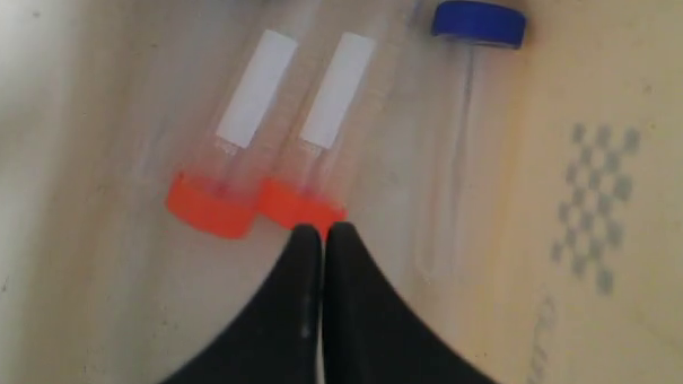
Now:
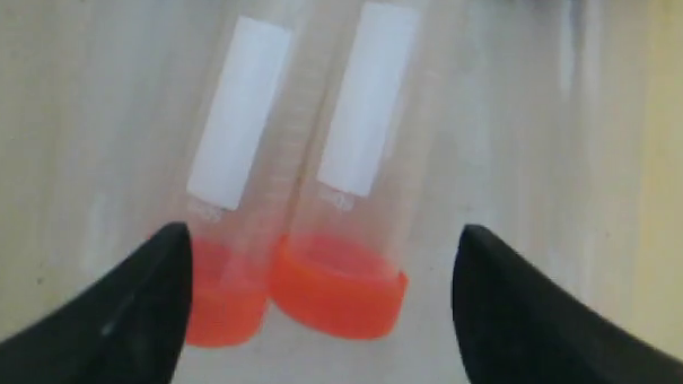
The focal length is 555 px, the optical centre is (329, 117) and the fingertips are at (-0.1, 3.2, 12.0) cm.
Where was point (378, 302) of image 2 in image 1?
[327, 219]
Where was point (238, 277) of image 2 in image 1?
[240, 193]
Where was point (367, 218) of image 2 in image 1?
[328, 163]
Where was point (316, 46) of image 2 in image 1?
[309, 55]
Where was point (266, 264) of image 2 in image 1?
[259, 188]
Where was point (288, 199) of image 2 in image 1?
[279, 147]
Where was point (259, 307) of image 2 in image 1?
[251, 215]
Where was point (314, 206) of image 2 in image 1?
[295, 153]
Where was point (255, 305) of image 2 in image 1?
[249, 213]
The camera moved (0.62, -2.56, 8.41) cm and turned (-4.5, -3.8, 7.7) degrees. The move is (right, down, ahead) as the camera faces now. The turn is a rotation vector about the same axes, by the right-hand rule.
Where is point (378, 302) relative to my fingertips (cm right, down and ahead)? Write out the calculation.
Match in image 1: (327, 219)
Lens distortion: small
Without the rotation = (327, 219) rotated by (4.5, 3.8, -7.7) degrees = (374, 172)
Parallax in y = 172 - 302 = -130 px
Pixels from centre = 172 - 117 = 55 px
Depth = (focal length × move down - pixels from centre × move ahead) / parallax = (555 × (-2.56) - 55 × 8.41) / (-130) = (-1420.8 - 462.55) / (-130) = -1883.35 / (-130) = 14.5 cm
Right of the camera = (x - centre x) × depth / focal length = (378 - 329) × 14.5 / 555 = 1.3 cm
Down from the camera = (y - centre y) × depth / focal length = (302 - 117) × 14.5 / 555 = 4.8 cm
From the fingertips = (right, down, depth) - fingertips = (1.3, 4.8, 14.5) - (-0.1, 3.2, 12.0) = (1.4, 1.6, 2.5) cm
Between the fingers? no
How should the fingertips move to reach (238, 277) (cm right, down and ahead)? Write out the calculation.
Match in image 1: (240, 193)
Lens distortion: small
Without the rotation = (240, 193) rotated by (4.5, 3.8, -7.7) degrees = (286, 157)
Parallax in y = 157 - 277 = -120 px
Pixels from centre = 157 - 117 = 40 px
Depth = (focal length × move down - pixels from centre × move ahead) / parallax = (555 × (-2.56) - 40 × 8.41) / (-120) = (-1420.8 - 336.4) / (-120) = -1757.2 / (-120) = 14.6 cm
Right of the camera = (x - centre x) × depth / focal length = (238 - 329) × 14.6 / 555 = -2.4 cm
Down from the camera = (y - centre y) × depth / focal length = (277 - 117) × 14.6 / 555 = 4.2 cm
From the fingertips = (right, down, depth) - fingertips = (-2.4, 4.2, 14.6) - (-0.1, 3.2, 12.0) = (-2.3, 1.0, 2.6) cm
Between the fingers? no
